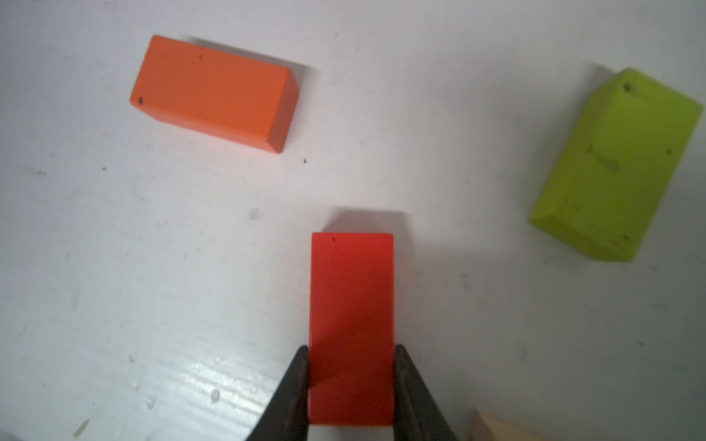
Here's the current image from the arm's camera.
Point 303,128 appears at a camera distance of 4.2 in.
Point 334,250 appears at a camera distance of 3.5 in.
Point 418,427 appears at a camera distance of 2.4 in.
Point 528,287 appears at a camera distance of 3.9 in.
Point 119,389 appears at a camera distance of 4.0 in.
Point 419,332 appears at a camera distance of 3.9 in.
